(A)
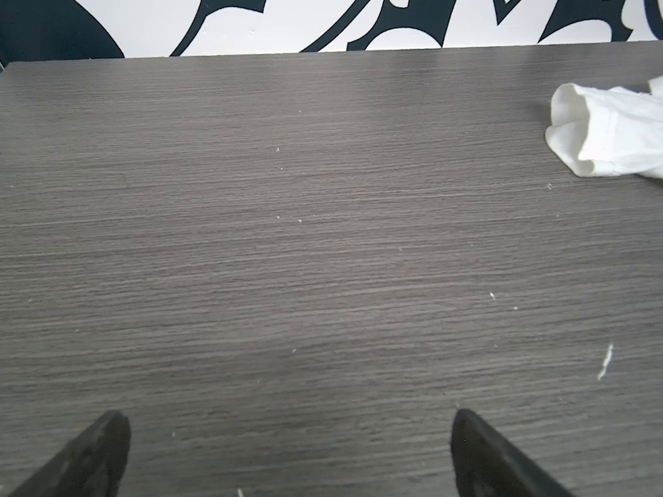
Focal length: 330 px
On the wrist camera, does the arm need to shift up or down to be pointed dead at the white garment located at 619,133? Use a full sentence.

Seen from the hand camera, aiming at the white garment located at 619,133 calls for a shift up.

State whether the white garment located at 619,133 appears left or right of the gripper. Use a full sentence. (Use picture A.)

To reach the white garment located at 619,133, the hand has to go right.

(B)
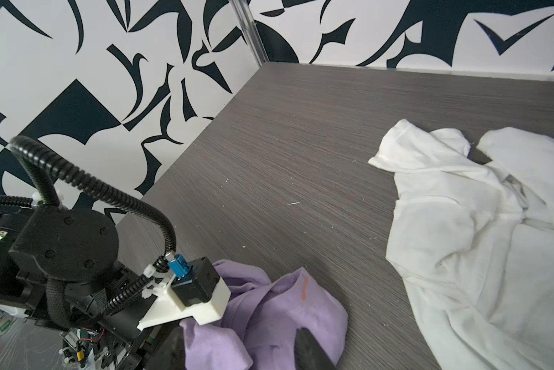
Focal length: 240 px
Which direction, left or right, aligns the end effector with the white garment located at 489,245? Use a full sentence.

The white garment located at 489,245 lies to the gripper's right.

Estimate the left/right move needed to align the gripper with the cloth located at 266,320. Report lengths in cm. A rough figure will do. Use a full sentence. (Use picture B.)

The side-to-side move that centers the gripper on the cloth located at 266,320 is 3 centimetres right.

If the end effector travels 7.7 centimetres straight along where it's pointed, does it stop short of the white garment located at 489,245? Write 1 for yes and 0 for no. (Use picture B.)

1

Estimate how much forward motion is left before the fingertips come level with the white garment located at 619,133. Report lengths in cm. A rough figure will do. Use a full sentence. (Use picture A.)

Moving straight along its axis, the tool tip reaches the level of the white garment located at 619,133 after 19 centimetres.

